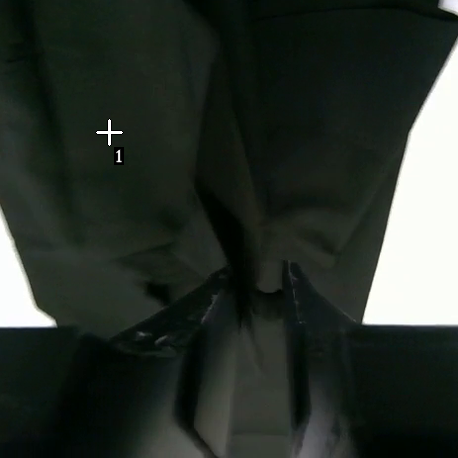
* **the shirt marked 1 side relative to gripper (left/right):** left
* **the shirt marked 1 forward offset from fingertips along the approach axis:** 3.8 in
